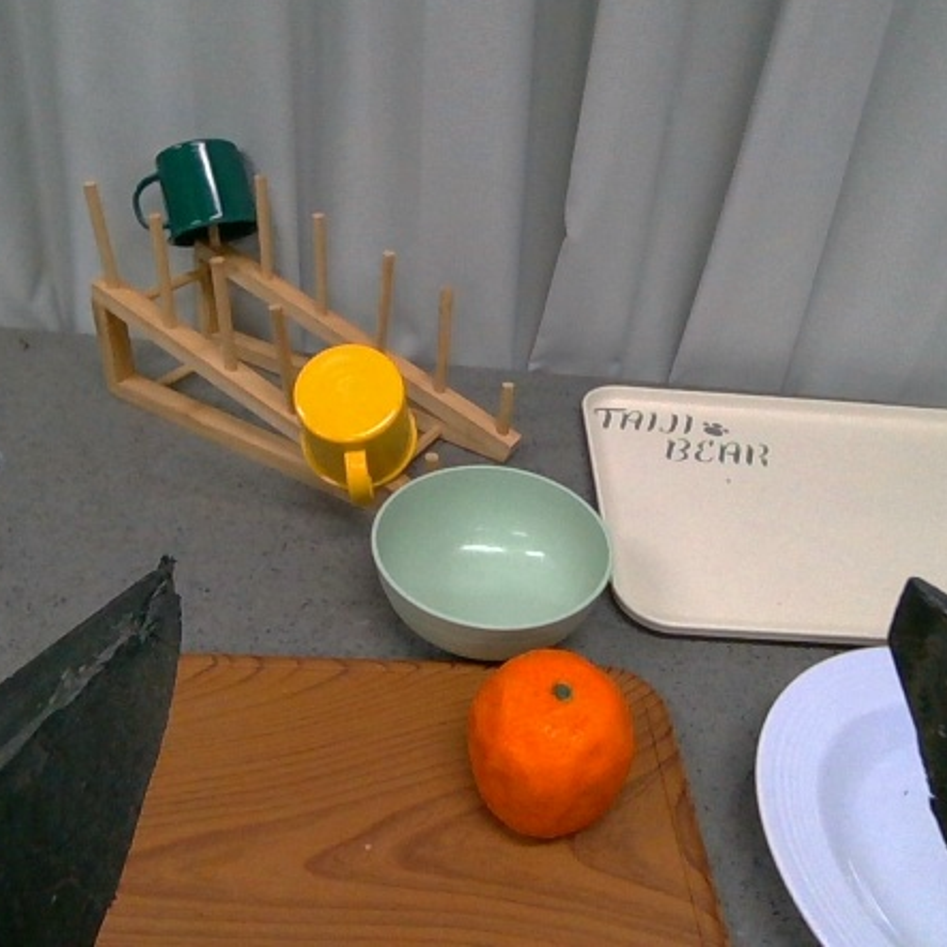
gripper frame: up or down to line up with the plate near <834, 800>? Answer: down
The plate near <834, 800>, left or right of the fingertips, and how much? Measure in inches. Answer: right by 6.7 inches
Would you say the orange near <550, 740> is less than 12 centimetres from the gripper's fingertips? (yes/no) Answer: no
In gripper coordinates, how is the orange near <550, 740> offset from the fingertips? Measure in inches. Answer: right by 1.2 inches, down by 8.4 inches, forward by 6.5 inches
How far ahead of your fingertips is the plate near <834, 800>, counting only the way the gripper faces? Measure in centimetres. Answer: about 18.3 centimetres
